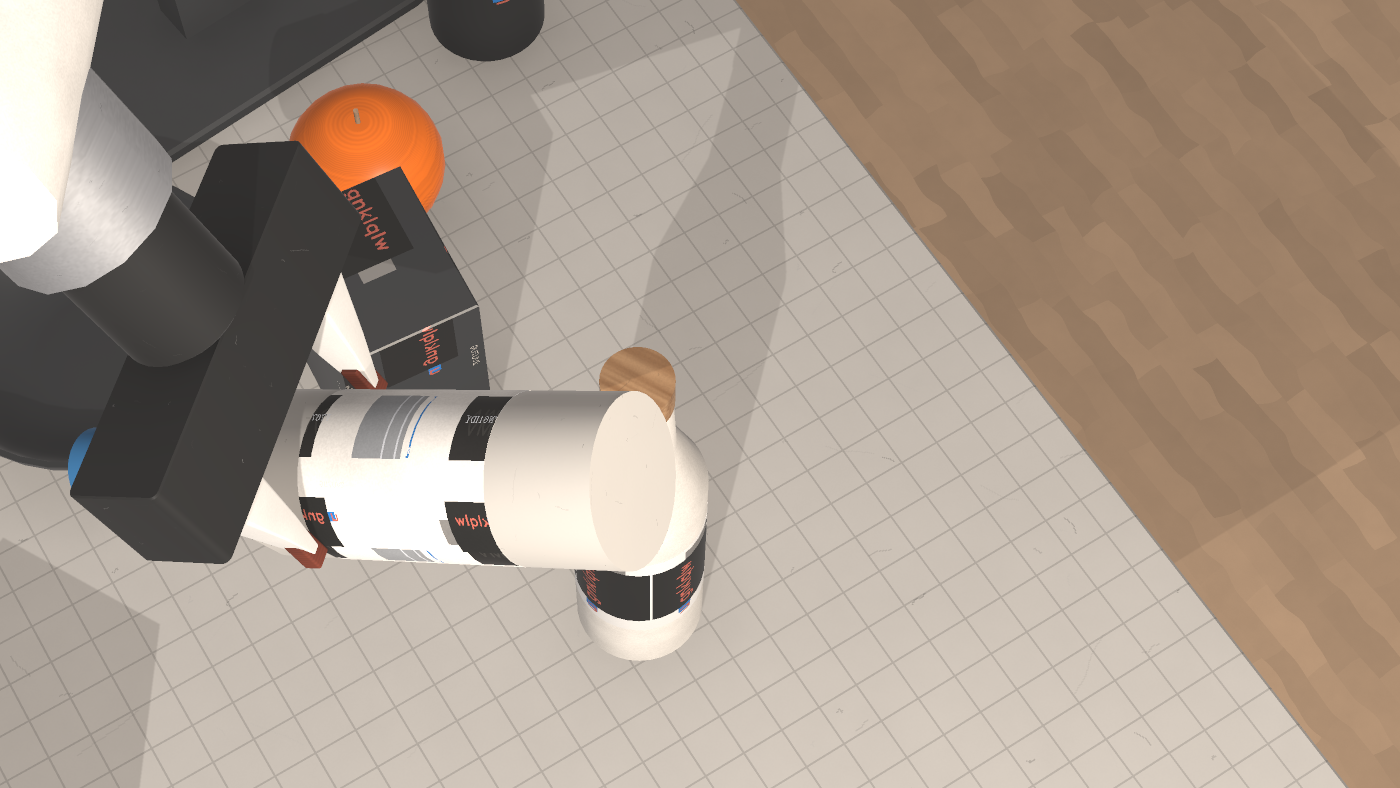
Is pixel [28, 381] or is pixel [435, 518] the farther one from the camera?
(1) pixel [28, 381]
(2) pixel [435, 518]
1
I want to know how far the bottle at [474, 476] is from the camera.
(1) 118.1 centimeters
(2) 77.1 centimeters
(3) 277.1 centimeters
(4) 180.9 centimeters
2
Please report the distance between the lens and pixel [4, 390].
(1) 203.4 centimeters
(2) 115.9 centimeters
2
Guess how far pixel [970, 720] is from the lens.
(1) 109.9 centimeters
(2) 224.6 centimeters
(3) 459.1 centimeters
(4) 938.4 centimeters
1
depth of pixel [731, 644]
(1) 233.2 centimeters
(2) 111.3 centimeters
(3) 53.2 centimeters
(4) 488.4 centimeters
2
